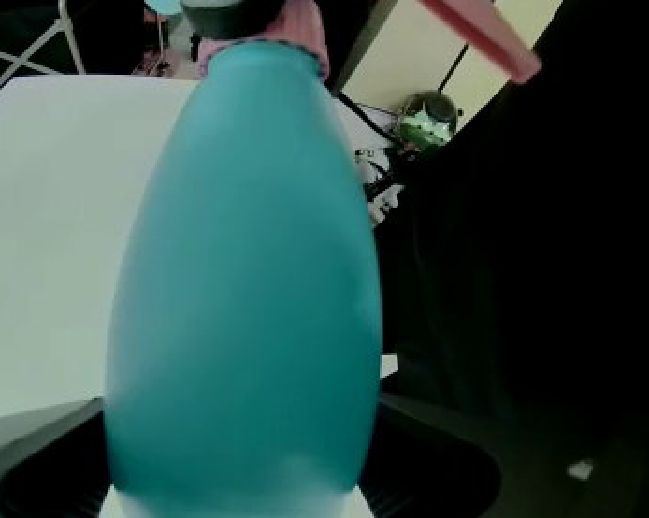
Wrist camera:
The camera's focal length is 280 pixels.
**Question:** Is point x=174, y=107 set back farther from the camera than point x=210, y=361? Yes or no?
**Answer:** Yes.

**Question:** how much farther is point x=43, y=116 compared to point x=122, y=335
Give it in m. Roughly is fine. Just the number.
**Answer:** 0.19

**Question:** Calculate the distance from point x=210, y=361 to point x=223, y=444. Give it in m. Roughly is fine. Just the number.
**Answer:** 0.02

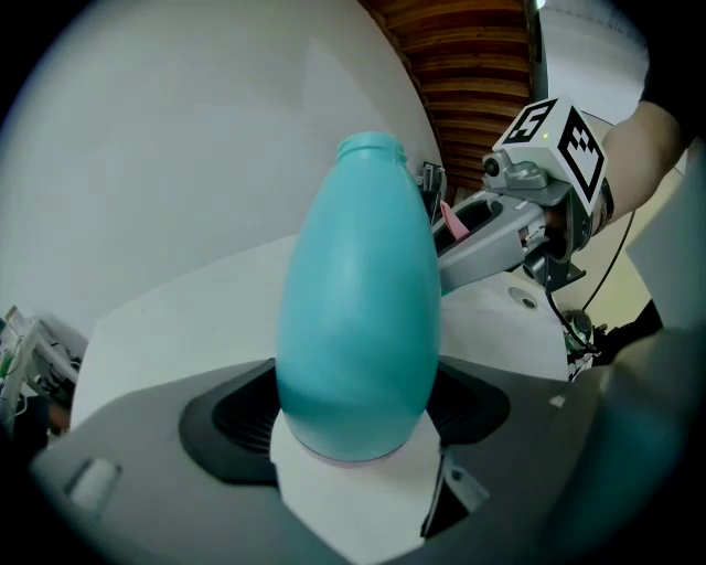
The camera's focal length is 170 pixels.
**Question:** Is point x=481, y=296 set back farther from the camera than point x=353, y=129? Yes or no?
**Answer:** No.

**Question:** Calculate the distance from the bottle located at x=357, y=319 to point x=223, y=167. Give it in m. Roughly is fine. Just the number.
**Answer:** 1.06

